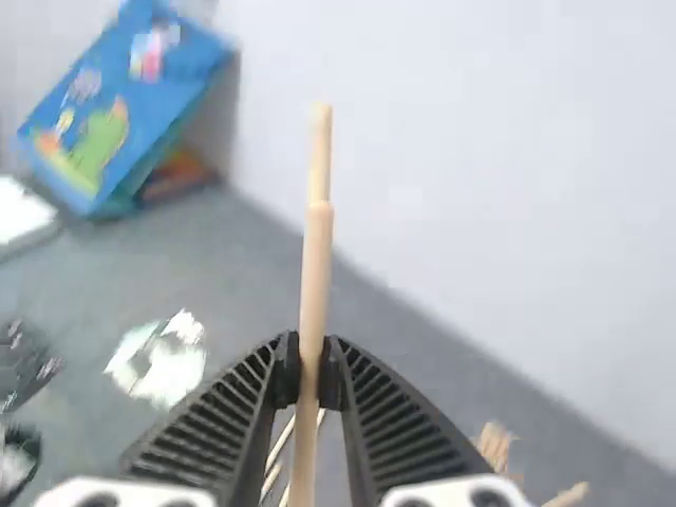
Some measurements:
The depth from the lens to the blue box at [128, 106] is 24.1 in.
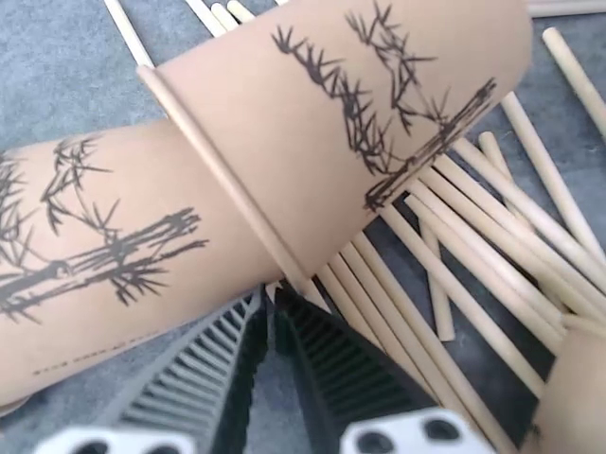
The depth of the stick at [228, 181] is 3.5 in.
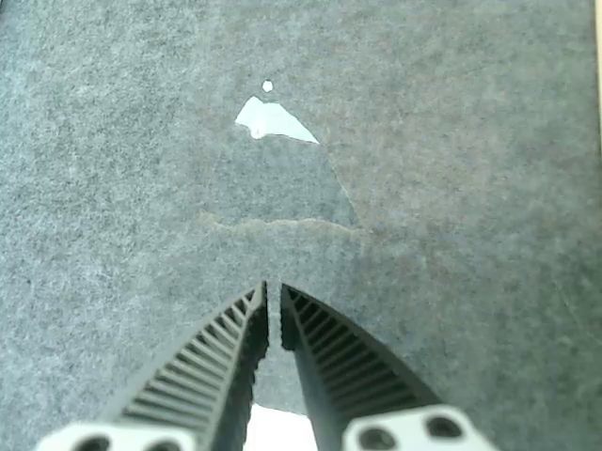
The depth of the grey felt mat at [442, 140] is 6.7 in.
